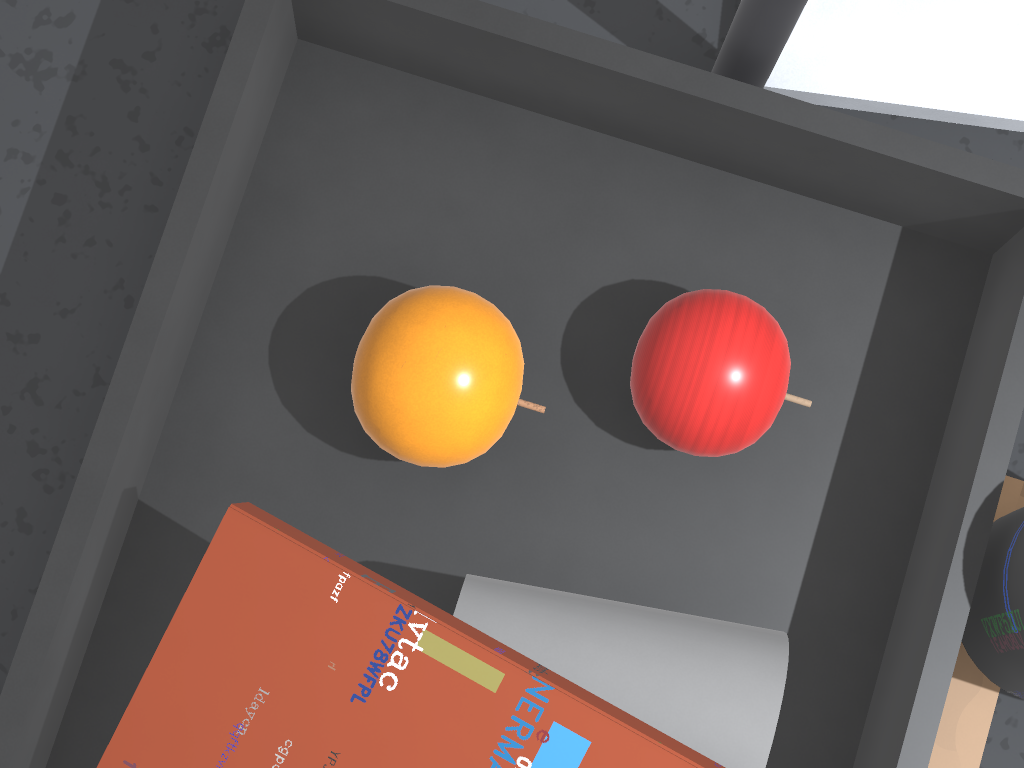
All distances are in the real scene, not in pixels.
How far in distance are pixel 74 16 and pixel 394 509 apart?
8.99 inches

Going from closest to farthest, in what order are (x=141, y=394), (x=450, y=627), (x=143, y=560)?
(x=450, y=627) < (x=141, y=394) < (x=143, y=560)

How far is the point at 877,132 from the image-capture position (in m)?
0.743

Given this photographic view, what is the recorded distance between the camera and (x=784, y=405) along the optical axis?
797mm

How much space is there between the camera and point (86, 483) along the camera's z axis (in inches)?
27.89

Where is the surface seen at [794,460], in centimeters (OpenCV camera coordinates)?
(10.6, 2.9, 79.4)

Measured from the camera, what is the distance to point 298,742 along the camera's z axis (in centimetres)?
68.6

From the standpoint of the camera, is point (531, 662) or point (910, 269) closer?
point (531, 662)

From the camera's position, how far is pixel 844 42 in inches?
32.04

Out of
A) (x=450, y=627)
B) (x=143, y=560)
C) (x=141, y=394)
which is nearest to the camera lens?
(x=450, y=627)

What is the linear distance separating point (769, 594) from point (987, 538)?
97mm

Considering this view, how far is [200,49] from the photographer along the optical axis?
2.676 ft

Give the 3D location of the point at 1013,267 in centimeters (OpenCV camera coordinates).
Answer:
(18.2, -4.2, 76.6)

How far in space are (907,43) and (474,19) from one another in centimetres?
18.0

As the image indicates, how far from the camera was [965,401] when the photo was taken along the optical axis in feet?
2.550

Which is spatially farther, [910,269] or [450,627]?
[910,269]

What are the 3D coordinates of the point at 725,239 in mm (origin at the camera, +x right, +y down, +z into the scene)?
(82, -55, 808)

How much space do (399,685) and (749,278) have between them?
0.739ft

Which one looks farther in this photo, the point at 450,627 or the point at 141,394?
the point at 141,394

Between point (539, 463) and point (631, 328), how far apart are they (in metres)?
0.063

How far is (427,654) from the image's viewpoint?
678 millimetres

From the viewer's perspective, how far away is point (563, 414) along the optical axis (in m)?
0.793

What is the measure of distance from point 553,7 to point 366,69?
0.078 metres
